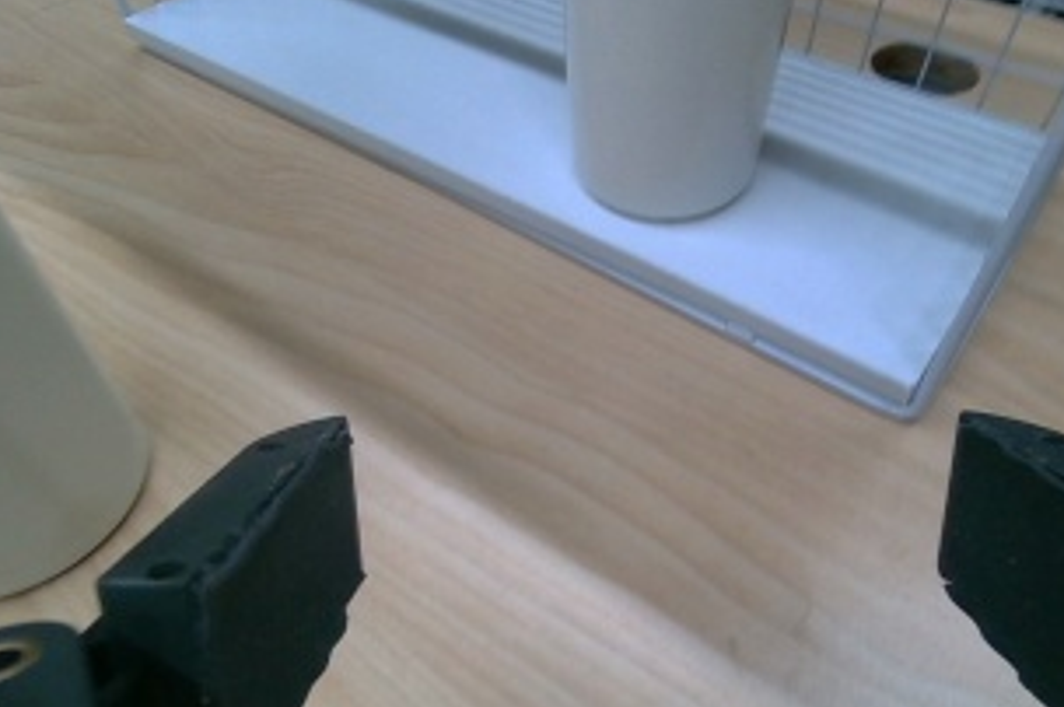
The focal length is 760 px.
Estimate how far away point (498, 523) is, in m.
0.21
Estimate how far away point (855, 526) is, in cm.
20.7
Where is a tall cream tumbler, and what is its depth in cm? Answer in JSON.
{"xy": [673, 40], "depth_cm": 20.6}
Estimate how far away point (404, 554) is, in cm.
20.4
